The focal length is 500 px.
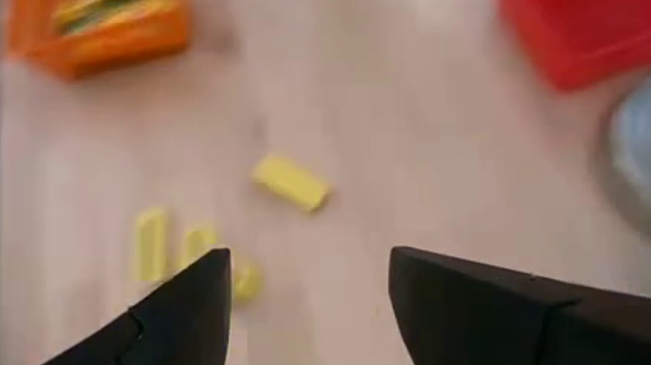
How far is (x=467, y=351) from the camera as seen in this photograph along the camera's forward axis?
0.251 feet

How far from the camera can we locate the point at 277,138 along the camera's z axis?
1.230 ft

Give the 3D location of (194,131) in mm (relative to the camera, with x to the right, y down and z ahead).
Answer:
(-104, -41, 386)

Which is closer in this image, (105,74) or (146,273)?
(146,273)

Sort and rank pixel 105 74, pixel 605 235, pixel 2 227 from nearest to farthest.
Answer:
pixel 605 235
pixel 2 227
pixel 105 74

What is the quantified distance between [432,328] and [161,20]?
0.35m

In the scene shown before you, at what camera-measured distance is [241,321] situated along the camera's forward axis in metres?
0.33

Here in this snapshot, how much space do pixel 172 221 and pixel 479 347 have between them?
315mm

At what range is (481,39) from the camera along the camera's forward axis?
0.39m

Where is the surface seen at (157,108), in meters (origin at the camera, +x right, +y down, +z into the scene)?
(-0.138, -0.061, 0.398)

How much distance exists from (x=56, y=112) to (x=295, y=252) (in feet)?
0.81

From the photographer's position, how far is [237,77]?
40.1 centimetres

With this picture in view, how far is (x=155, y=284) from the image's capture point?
1.112 feet

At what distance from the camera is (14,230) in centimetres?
37.1

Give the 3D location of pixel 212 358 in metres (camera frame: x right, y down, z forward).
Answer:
(-0.020, 0.031, 0.086)

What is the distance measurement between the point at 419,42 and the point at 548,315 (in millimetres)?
353

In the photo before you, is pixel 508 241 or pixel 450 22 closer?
pixel 508 241

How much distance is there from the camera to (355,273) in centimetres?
33.0

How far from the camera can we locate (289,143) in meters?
0.37

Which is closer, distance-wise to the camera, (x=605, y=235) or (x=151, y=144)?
(x=605, y=235)

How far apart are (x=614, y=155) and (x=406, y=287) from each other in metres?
0.29

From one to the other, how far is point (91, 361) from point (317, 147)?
0.31 m

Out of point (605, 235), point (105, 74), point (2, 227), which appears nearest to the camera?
point (605, 235)
